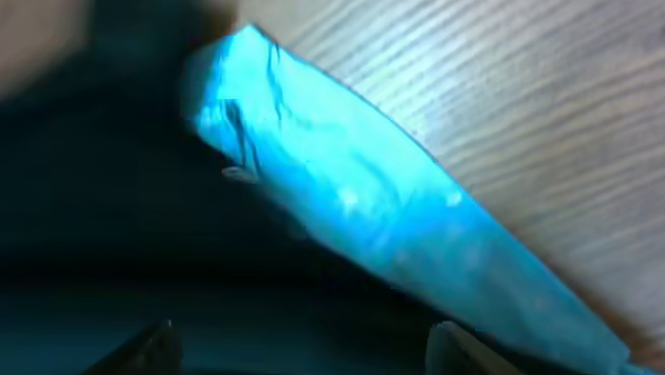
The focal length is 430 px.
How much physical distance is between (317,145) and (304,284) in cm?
10.5

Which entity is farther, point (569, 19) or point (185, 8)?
point (185, 8)

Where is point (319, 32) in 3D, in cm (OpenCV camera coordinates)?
(-1.0, -11.3, 31.0)

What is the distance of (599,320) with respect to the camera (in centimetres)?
28.5

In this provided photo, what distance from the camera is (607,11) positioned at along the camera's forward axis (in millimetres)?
266

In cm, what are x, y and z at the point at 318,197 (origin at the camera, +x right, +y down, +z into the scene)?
(-1.1, 0.8, 32.8)

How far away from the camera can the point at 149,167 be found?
1.129 feet

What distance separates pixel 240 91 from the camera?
325 mm

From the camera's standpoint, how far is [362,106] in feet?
1.014

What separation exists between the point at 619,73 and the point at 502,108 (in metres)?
0.067

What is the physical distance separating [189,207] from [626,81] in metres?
0.310

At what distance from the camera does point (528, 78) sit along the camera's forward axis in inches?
11.09

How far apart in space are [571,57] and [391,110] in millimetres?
114

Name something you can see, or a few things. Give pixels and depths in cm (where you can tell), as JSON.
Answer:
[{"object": "black cloth", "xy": [44, 217]}, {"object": "blue cloth", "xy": [385, 217], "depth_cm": 31.7}]

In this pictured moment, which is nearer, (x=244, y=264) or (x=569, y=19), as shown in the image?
(x=569, y=19)

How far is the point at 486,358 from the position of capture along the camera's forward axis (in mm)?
79

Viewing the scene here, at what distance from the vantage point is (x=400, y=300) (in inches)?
12.54
